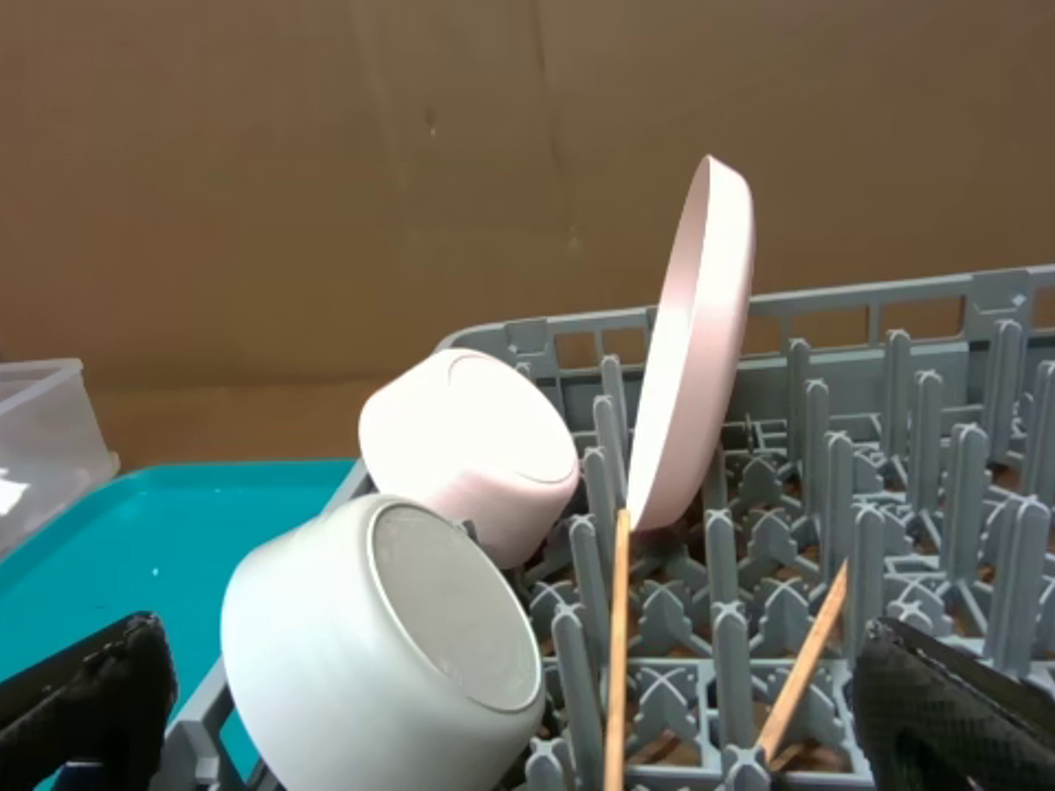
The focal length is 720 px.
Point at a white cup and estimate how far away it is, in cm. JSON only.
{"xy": [381, 655], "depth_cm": 19.7}
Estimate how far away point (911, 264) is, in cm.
52.8
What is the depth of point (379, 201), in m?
0.63
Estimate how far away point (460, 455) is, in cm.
32.2
